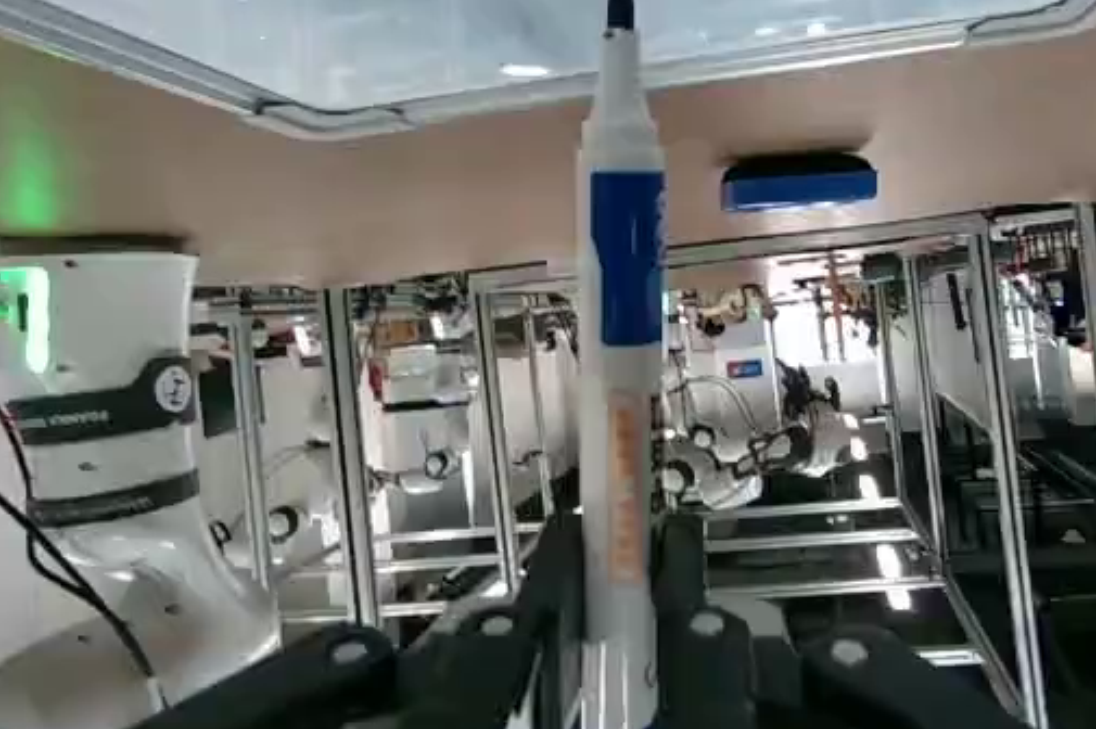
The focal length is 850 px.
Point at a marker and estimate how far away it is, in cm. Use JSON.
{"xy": [619, 402], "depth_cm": 13.4}
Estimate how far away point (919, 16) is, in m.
0.283
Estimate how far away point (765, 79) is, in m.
0.372
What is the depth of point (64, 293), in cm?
62.3
